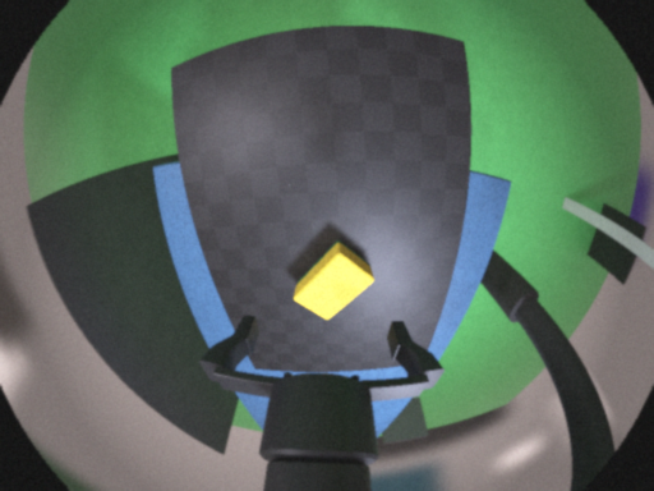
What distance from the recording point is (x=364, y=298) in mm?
327

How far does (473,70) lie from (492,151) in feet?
1.56

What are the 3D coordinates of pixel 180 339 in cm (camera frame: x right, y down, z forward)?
(-51.2, 32.9, 60.6)

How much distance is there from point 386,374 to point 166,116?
1.53 meters

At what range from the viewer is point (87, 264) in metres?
0.26

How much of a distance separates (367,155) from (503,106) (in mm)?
1319

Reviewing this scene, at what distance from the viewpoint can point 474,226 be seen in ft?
0.89

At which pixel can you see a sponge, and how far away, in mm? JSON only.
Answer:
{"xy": [334, 280], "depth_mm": 268}

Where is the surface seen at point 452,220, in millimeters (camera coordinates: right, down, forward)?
(172, -34, 267)

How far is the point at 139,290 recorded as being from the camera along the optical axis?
43.6 cm

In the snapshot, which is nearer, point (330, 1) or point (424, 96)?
point (424, 96)

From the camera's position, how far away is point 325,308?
289mm

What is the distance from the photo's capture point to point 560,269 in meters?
1.29

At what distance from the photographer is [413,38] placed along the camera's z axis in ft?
0.54

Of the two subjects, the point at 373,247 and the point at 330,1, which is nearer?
the point at 373,247

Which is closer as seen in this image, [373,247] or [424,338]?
[373,247]

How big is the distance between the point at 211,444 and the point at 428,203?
1233 millimetres

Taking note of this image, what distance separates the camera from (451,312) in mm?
346
